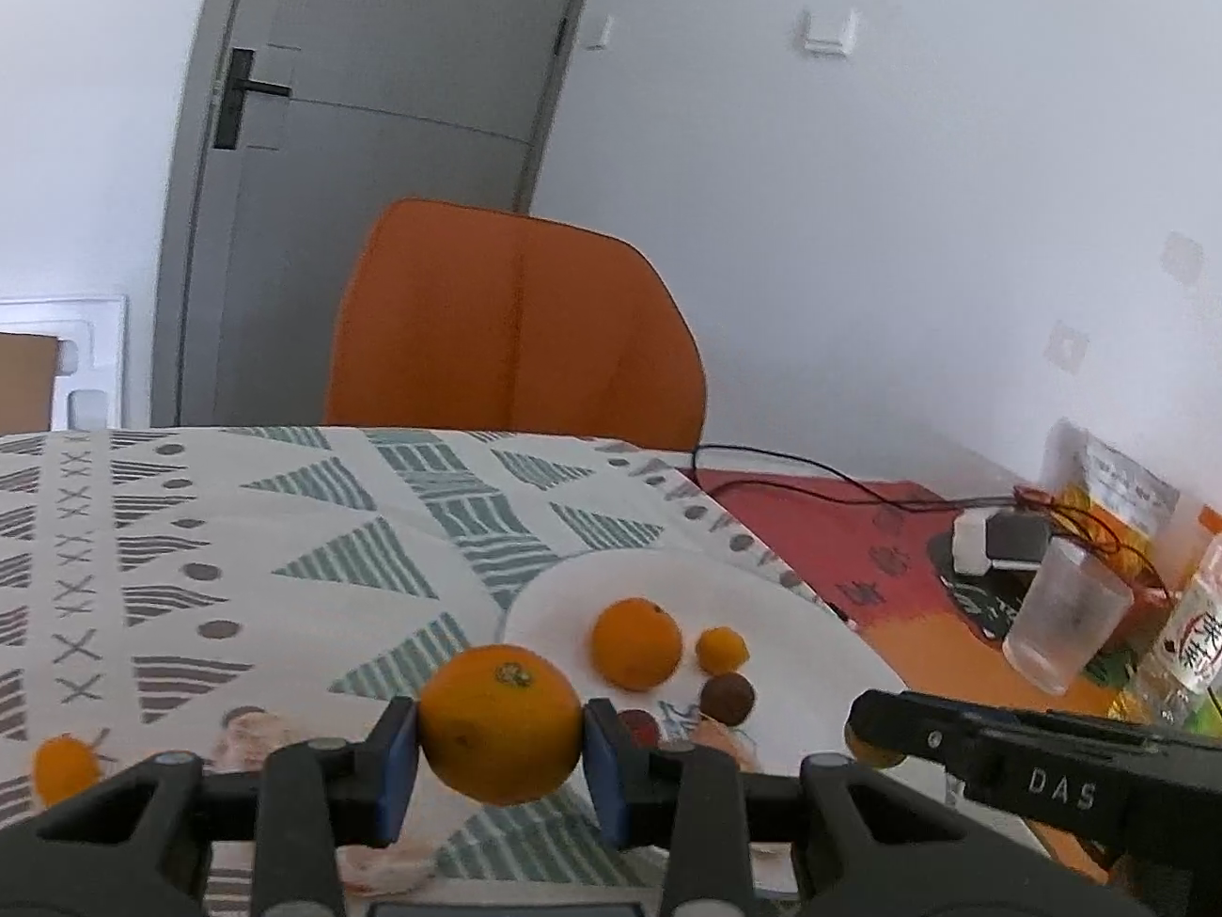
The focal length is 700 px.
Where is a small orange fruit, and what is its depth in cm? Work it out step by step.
Position in the image: (498, 717)
Edge pixels: (500, 645), (500, 805)
Span in the image = 805 − 645 = 160 px
Physical span ≈ 3.3 cm
Distance = focal length × physical span / span in the image = 700 × 3.3 / 160 = 14.4 cm
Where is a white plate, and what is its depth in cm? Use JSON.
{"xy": [806, 670], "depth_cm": 33.3}
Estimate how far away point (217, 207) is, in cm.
134.0
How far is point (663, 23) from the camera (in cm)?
115.6
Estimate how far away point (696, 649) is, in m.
0.337
